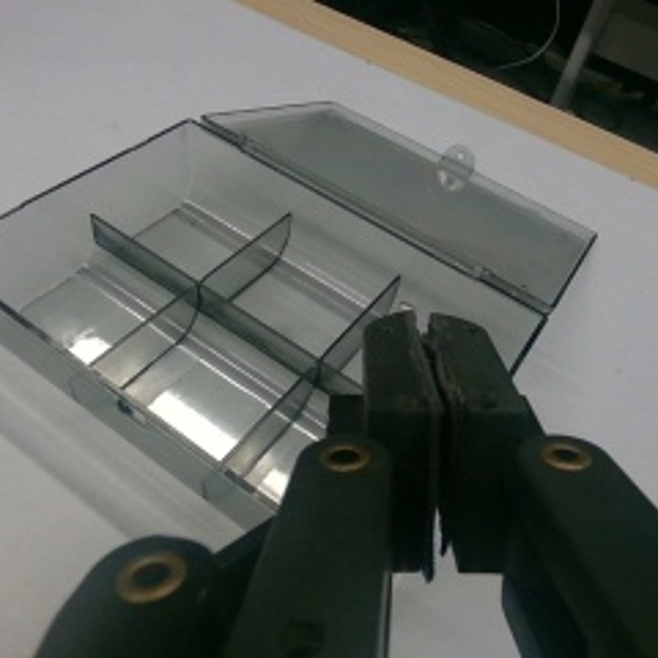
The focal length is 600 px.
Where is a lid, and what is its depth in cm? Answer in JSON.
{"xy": [415, 190], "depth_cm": 33.5}
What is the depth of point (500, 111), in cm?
46.2
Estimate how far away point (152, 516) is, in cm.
19.8
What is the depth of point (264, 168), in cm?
26.7
